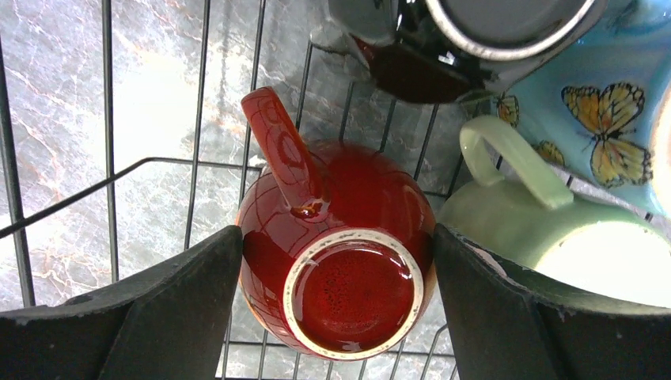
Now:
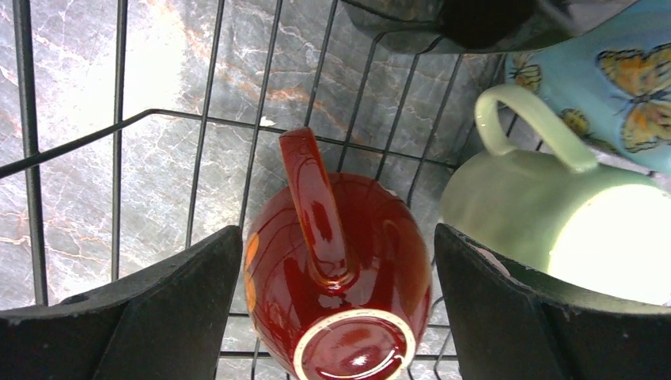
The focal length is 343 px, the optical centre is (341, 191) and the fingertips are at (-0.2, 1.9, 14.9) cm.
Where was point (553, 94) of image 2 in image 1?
[531, 125]
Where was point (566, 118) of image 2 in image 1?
[545, 149]
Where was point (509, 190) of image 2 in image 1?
[495, 221]
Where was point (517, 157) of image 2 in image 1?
[504, 188]
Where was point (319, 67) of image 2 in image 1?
[299, 109]
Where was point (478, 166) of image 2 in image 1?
[467, 196]
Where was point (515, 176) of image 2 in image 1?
[500, 207]
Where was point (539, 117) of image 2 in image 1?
[514, 151]
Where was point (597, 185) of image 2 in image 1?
[574, 220]
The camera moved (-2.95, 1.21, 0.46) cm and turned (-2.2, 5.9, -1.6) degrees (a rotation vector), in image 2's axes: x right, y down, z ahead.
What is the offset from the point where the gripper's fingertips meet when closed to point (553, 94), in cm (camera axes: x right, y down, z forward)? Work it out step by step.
Match in image 1: (531, 125)
Lens distortion: small
Corrected for the turn = (531, 125) rotated by (2.2, -5.9, 1.6) degrees = (490, 120)
Shift in x = 490 - 553 = -63 px
Pixels from centre = 490 - 341 = 149 px
Depth = (focal length · move right - pixels from centre · move ahead) / shift = (343 · (-2.95) - 149 · 0.46) / (-63) = (-1011.85 - 68.54) / (-63) = -1080.39 / (-63) = 17.1 cm
Right of the camera = (x - centre x) · depth / focal length = (553 - 341) · 17.1 / 343 = 10.6 cm
Down from the camera = (y - centre y) · depth / focal length = (94 - 191) · 17.1 / 343 = -4.8 cm
From the fingertips = (right, down, depth) - fingertips = (10.6, -4.8, 17.1) - (-0.2, 1.9, 14.9) = (10.8, -6.7, 2.2) cm
Between the fingers? no
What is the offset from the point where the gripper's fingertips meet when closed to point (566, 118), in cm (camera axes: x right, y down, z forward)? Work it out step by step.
Match in image 1: (545, 149)
Lens distortion: small
Corrected for the turn = (545, 149) rotated by (2.2, -5.9, 1.6) degrees = (502, 143)
Shift in x = 502 - 566 = -64 px
Pixels from centre = 502 - 341 = 161 px
Depth = (focal length · move right - pixels from centre · move ahead) / shift = (343 · (-2.95) - 161 · 0.46) / (-64) = (-1011.85 - 74.06) / (-64) = -1085.91 / (-64) = 17.0 cm
Right of the camera ≈ 11.4 cm
Down from the camera ≈ -3.6 cm
From the fingertips = (right, down, depth) - fingertips = (11.4, -3.6, 17.0) - (-0.2, 1.9, 14.9) = (11.6, -5.5, 2.1) cm
Between the fingers? no
